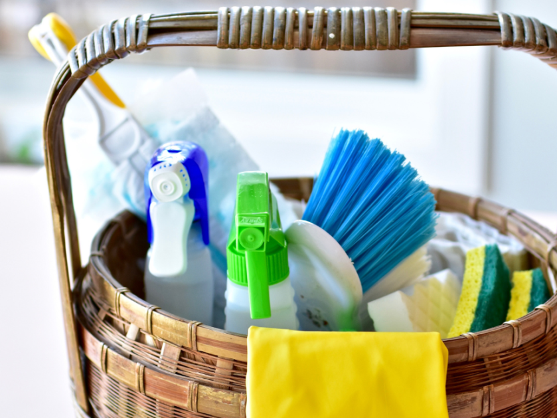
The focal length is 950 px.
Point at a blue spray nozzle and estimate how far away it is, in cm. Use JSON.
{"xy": [178, 181], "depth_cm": 59.5}
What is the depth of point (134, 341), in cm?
57.8
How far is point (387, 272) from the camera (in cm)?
62.9
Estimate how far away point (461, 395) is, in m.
0.54
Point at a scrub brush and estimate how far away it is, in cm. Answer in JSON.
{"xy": [356, 227], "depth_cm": 61.4}
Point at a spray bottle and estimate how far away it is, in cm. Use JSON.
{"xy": [178, 232], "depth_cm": 59.7}
